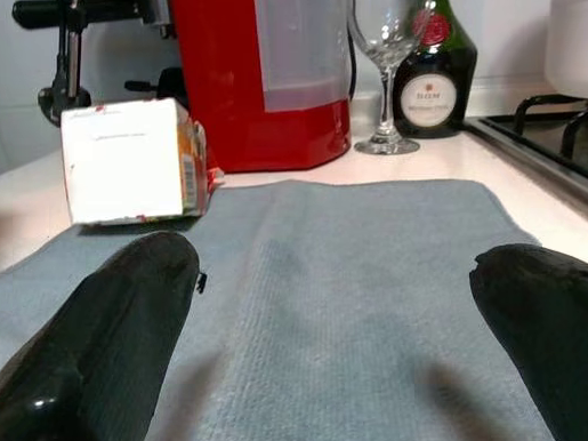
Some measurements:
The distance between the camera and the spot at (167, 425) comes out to 5.2 in.
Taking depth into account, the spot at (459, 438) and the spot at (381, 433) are 0.8 in apart.
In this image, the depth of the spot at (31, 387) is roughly 2.2 in.
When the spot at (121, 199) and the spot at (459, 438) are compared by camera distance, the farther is the spot at (121, 199).
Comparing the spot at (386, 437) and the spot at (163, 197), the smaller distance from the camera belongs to the spot at (386, 437).
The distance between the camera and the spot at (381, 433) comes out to 5.0 in.
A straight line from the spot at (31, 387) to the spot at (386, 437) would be 3.8 in long.
